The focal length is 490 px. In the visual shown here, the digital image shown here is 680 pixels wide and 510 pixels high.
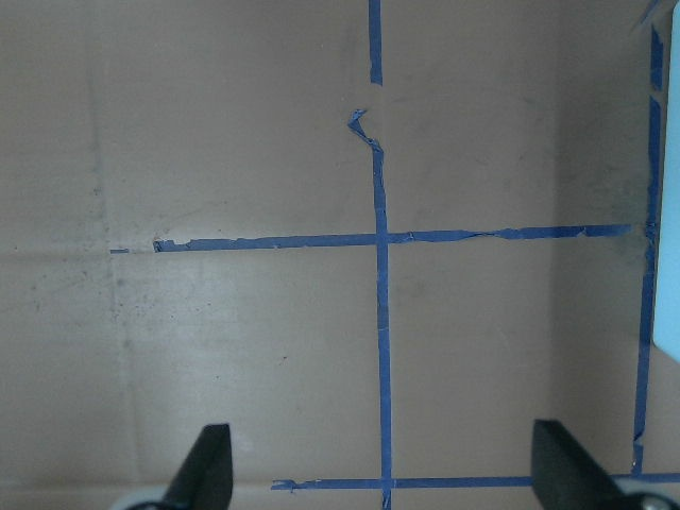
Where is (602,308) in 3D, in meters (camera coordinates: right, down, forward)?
(0.234, 0.052, 0.447)

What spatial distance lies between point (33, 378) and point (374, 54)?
0.45 metres

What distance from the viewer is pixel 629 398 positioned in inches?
18.10

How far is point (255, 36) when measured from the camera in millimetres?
424

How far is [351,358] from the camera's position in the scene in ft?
1.52

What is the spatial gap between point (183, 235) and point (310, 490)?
27.9 cm

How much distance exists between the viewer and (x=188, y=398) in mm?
476

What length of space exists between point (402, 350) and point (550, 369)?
140 mm

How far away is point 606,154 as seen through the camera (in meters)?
0.43

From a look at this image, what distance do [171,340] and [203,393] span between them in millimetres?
60

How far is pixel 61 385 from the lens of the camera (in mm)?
480

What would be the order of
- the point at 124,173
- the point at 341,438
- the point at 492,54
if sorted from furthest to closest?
the point at 341,438 > the point at 124,173 > the point at 492,54

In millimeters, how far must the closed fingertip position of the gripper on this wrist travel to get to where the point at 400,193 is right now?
303

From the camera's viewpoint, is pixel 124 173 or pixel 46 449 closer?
pixel 124 173

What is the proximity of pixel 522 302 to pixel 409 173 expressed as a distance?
6.16 inches

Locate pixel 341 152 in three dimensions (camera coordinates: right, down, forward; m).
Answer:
(-0.004, -0.088, 0.436)

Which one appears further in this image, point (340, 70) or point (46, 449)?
point (46, 449)

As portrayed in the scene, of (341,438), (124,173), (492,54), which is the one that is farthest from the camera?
(341,438)

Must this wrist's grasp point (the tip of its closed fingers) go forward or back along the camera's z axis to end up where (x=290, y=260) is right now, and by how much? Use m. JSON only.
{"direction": "forward", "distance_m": 0.293}

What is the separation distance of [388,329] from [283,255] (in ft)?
0.39

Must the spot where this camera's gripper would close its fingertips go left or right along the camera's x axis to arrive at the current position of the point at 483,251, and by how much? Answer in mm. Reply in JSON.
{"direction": "right", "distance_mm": 113}

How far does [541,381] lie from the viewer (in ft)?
1.51

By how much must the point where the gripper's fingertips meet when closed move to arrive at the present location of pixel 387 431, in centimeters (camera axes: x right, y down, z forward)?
(2.8, 11.4, 31.4)

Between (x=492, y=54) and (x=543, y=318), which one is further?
(x=543, y=318)

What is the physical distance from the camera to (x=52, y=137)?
444 mm

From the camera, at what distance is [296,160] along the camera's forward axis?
17.25 inches

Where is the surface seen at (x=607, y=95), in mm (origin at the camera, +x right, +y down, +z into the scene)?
(223, -134, 419)
